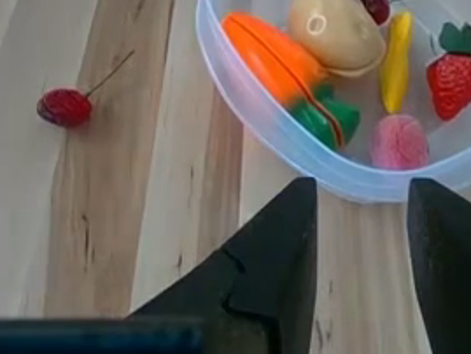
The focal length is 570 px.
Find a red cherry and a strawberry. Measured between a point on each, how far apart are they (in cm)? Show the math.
Red cherry: pixel (65, 104), depth ≈ 27.9 cm
Strawberry: pixel (459, 69), depth ≈ 29.3 cm
Difference across the image ≈ 19.8 cm
Depth difference = 29.3 − 27.9 = 1.4 cm
Distance = √(difference across the image² + depth difference²) = √(19.8² + 1.4²) = 19.8 cm
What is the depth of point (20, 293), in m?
0.240
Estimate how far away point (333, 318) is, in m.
0.252
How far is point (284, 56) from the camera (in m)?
0.271
